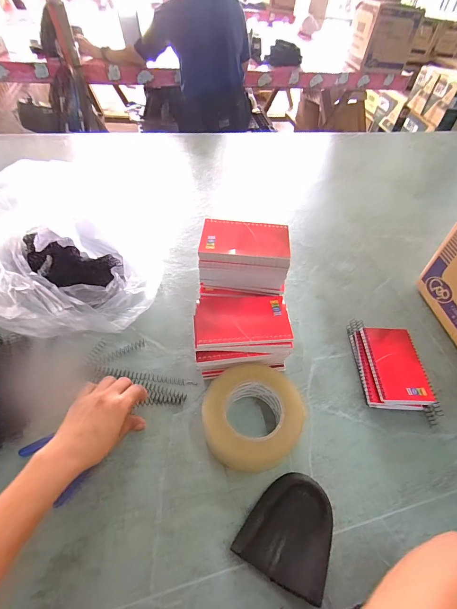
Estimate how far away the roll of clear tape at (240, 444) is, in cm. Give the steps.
Edge pixels: (253, 363), (253, 472)
Physical size ≈ 14.6 cm
Size in pixels = 472 - 363 = 109 px
Focal length ≈ 310 px
Depth = focal length · physical size / size in pixels = 310 · 14.6 / 109 = 41.5 cm
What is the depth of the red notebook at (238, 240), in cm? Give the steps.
Edge pixels: (200, 239), (290, 246)
Physical size ≈ 13.5 cm
Size in pixels = √((290 - 200)² + (246 - 239)²) = 90 px
Depth = focal length · physical size / size in pixels = 310 · 13.5 / 90 = 46.5 cm
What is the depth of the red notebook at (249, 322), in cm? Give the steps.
Edge pixels: (193, 323), (289, 320)
Physical size ≈ 13.6 cm
Size in pixels = √((289 - 193)² + (323 - 320)²) = 96 px
Depth = focal length · physical size / size in pixels = 310 · 13.6 / 96 = 43.9 cm
